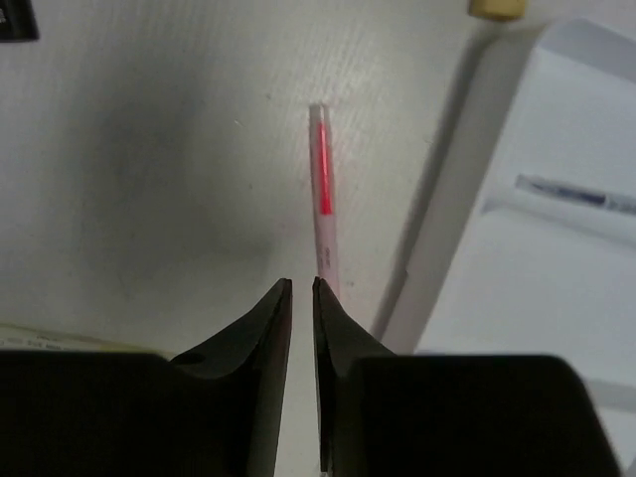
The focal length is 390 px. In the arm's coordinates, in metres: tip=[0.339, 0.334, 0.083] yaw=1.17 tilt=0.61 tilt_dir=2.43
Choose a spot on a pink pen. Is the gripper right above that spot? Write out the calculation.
Pink pen: pixel (319, 116)
Spot straight below the gripper: (282, 239)
Gap right in the image ≈ 0.019 m
Gap up in the image ≈ 0.062 m
Image right, in the arm's axes = (cos(yaw), sin(yaw)) = (cos(1.17), sin(1.17)) = (0.390, 0.921)
Image up, in the arm's axes = (-sin(yaw), cos(yaw)) = (-0.921, 0.390)
Move = gap right · image right + gap up · image up = 0.019 · (0.390, 0.921) + 0.062 · (-0.921, 0.390) = (-0.050, 0.042) m
Target = tip + move = (0.339, 0.334) + (-0.050, 0.042) = (0.289, 0.376) m
Distance to move = √((-0.050)² + 0.042²) = 0.065 m
Lined up (within 0.02 m)? 0.065 ≥ 0.02, so no
